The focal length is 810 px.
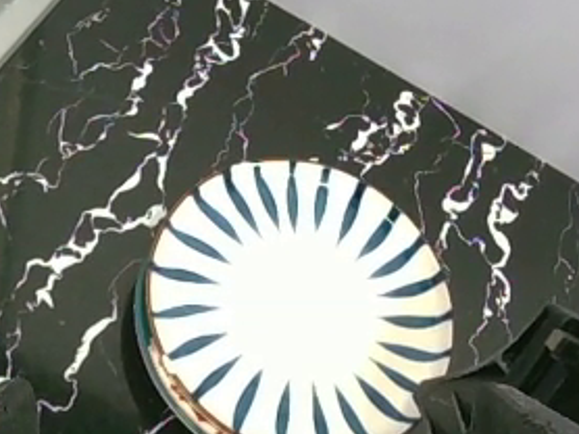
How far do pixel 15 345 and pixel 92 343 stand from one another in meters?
0.04

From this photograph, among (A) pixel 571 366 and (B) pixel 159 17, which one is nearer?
(A) pixel 571 366

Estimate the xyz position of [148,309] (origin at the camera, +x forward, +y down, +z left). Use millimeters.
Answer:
(468, 54, 82)

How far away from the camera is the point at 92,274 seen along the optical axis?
501 mm

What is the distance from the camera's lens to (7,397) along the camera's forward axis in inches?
5.19

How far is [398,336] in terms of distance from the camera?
0.52 meters

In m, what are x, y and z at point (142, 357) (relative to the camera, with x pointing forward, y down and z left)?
(0.482, 0.085, 0.089)

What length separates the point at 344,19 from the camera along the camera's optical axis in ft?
2.23

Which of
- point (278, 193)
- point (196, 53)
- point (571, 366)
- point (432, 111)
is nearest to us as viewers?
point (571, 366)

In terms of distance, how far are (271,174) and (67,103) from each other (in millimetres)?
150

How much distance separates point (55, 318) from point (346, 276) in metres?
0.19

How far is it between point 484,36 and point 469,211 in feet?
0.44

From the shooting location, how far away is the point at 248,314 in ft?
1.64

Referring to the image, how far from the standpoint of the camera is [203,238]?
0.51m

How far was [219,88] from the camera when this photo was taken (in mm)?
620

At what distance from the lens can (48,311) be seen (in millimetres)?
477

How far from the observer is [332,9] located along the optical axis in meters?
0.68

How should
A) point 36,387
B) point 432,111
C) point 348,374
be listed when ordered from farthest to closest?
point 432,111, point 348,374, point 36,387

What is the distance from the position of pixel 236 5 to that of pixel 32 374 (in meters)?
0.36

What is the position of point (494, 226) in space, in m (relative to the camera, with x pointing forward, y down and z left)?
(0.647, 0.008, -0.161)

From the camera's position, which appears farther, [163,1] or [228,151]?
[163,1]

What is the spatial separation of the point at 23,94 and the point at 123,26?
4.11 inches
